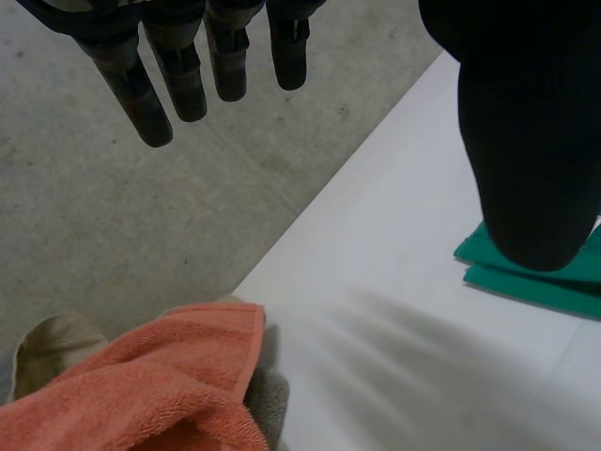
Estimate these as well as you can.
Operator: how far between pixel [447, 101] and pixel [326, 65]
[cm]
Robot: Approximately 26.6 centimeters.
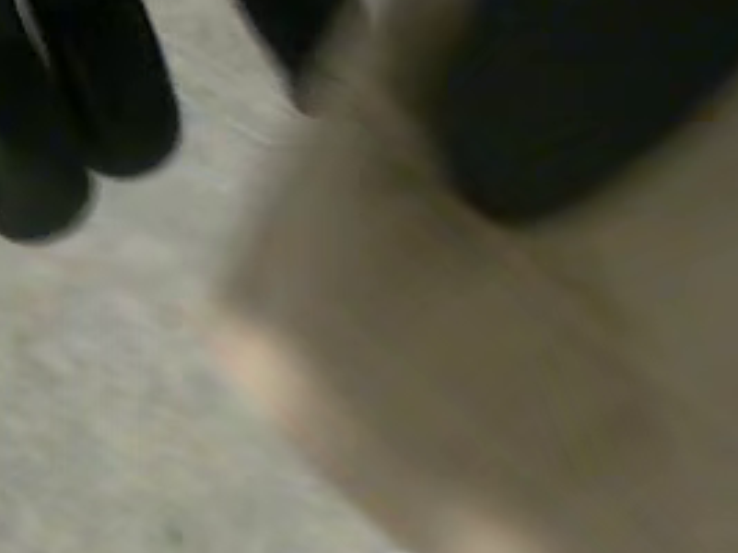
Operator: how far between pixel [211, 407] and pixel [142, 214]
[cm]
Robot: Approximately 10.2 centimeters.
